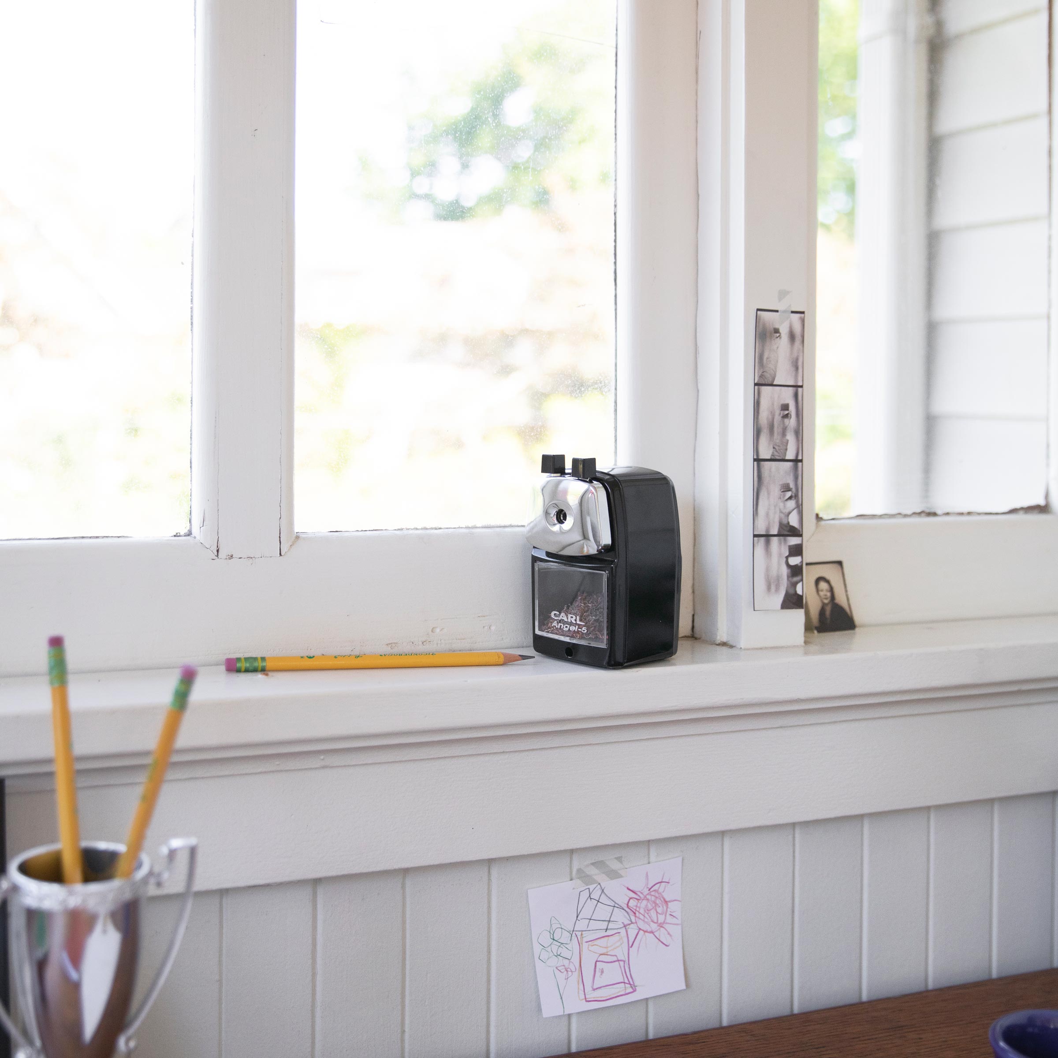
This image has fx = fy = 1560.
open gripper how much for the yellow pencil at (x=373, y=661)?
0.8 cm
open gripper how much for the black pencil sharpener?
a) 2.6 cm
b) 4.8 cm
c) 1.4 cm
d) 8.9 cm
d)
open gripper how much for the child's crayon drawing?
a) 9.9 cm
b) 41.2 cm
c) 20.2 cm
a)
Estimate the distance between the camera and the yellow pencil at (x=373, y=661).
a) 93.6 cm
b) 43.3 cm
a)
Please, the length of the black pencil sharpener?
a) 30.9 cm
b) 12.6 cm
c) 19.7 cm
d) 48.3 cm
b)
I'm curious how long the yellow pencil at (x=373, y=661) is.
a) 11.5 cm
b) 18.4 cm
b)
